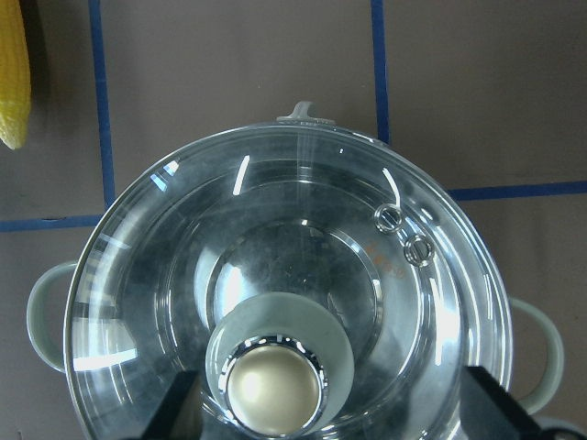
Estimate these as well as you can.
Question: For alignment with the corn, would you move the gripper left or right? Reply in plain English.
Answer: Going by the photo, left.

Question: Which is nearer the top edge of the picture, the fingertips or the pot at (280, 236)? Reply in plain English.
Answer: The pot at (280, 236) is nearer the top of the picture than the fingertips.

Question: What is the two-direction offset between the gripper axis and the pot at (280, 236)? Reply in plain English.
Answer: Shift 2.4 cm to the left and 3.3 cm up.

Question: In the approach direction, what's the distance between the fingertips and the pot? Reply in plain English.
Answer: Looks like 15.4 cm.

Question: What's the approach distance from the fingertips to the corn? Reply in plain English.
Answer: Roughly 19.9 cm ahead of the tips.

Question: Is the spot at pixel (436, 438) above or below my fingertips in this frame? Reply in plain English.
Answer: The spot at pixel (436, 438) appears below the fingertips in the frame.

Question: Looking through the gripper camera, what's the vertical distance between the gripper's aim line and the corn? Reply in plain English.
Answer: Looks like 16.0 cm up.

